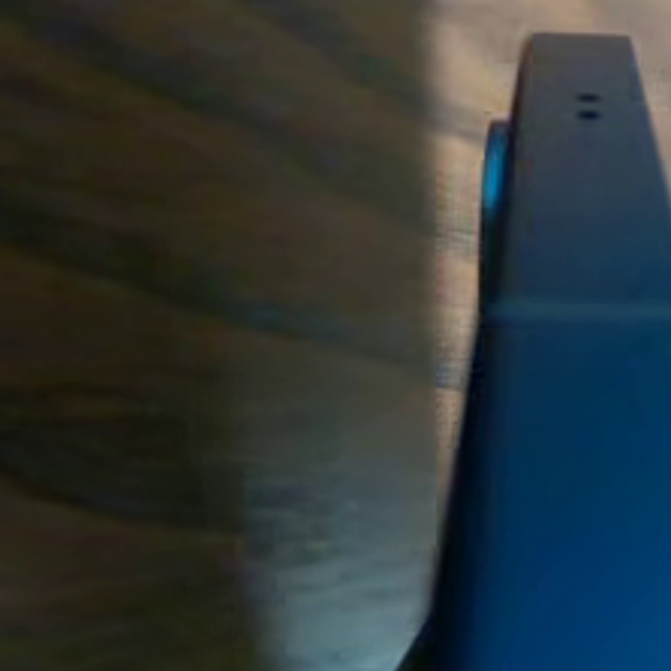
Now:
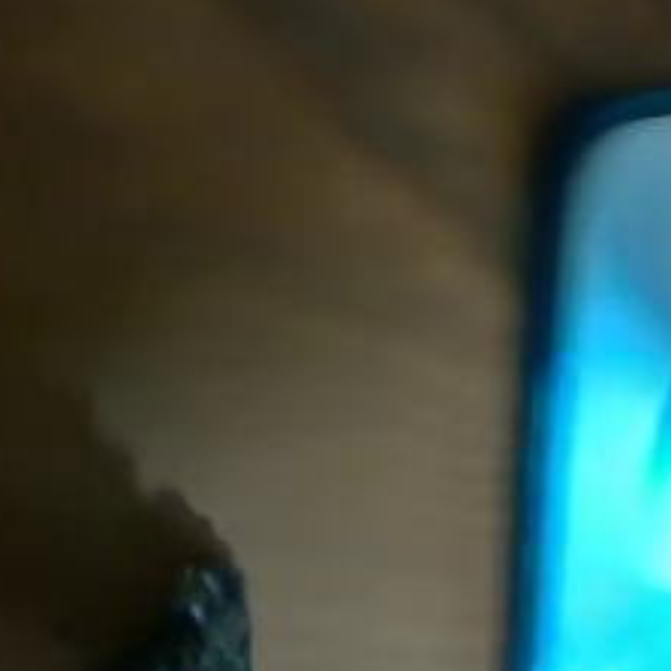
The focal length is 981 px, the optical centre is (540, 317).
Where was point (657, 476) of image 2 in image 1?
out of view
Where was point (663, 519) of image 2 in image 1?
out of view
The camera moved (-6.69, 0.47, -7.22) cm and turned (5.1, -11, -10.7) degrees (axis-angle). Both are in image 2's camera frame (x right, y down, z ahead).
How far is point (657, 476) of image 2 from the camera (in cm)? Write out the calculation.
In image 1: out of view, so can't triangulate
Depth ≈ 12.1 cm
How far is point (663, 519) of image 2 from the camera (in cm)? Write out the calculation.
In image 1: out of view, so can't triangulate
Depth ≈ 12.6 cm
